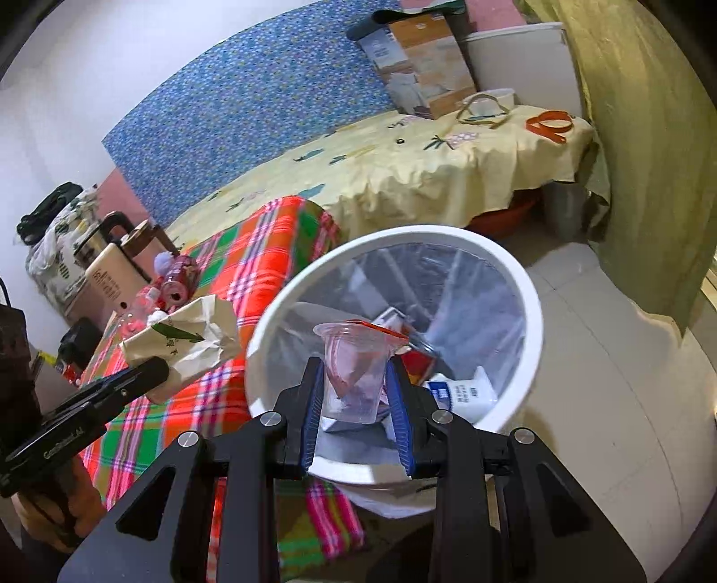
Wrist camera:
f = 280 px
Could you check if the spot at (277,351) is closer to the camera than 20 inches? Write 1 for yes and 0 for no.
1
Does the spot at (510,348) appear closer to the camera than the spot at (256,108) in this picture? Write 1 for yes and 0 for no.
1
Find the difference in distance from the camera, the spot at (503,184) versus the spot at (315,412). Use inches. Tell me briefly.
Estimated 19.6 inches.
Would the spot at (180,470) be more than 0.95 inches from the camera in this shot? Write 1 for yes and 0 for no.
1
